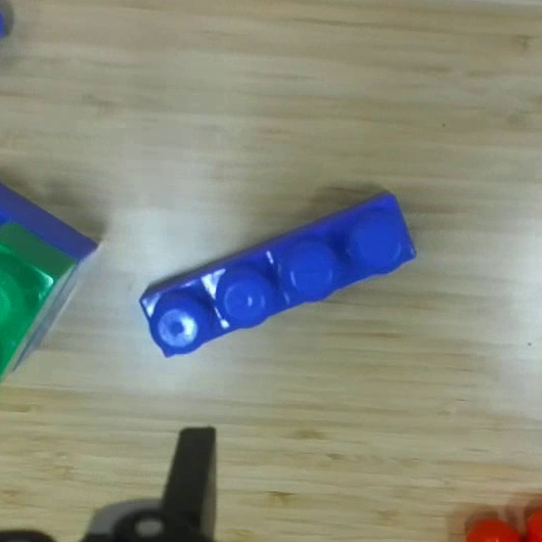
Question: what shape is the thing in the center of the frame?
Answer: It's a long, narrow rectangular bar with a single row of four round studs on top.

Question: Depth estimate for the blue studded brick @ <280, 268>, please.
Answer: 33.9 centimetres

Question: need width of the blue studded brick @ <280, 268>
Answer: 3.4 centimetres

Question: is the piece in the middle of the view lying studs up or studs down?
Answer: studs up

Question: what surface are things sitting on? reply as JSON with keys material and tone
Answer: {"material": "wood grain", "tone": "light"}

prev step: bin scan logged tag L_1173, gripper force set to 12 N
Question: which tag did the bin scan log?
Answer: L_1173

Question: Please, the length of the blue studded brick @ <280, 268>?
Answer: 12.3 centimetres

